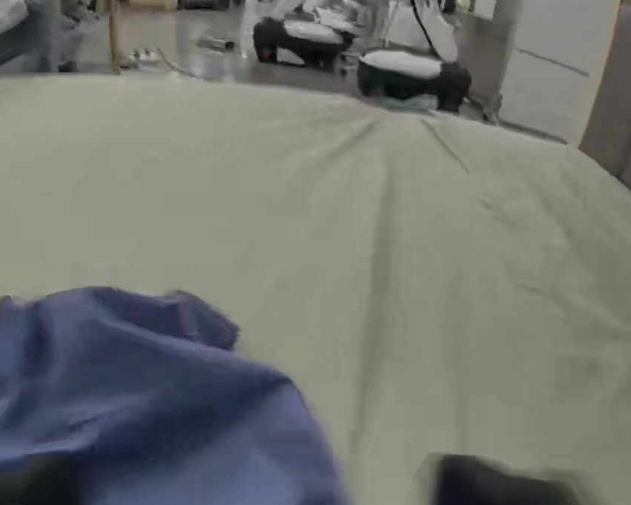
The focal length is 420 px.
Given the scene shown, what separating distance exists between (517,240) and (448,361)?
20.2 centimetres

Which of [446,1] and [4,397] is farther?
[446,1]

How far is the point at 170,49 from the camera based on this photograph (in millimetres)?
3353

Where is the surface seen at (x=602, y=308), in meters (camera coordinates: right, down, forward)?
(0.256, 0.047, 0.325)

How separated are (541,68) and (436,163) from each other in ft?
8.15

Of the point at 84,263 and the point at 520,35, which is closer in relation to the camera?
the point at 84,263

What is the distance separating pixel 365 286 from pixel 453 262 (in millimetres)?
92

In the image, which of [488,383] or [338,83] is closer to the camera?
[488,383]

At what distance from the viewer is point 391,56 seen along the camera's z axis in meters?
2.40

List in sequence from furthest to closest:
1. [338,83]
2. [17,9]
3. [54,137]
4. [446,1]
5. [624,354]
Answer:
[338,83], [446,1], [17,9], [54,137], [624,354]

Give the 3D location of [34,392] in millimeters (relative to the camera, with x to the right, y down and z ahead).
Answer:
(-120, 61, 149)

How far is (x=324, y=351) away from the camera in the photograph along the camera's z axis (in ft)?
0.79

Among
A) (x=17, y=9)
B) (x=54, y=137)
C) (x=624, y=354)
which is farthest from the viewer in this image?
(x=17, y=9)

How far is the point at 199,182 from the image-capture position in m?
0.38

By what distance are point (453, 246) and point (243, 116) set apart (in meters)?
0.35

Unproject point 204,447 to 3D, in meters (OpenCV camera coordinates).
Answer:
(-0.048, 0.088, 0.173)

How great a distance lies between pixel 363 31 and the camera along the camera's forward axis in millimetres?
3299

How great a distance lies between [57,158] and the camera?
0.39 metres

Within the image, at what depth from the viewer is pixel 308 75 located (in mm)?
2963

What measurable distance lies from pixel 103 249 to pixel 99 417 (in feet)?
0.53

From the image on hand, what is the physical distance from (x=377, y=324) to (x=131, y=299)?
15.0 centimetres

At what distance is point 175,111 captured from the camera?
54.6 centimetres

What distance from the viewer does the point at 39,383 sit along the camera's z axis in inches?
5.99
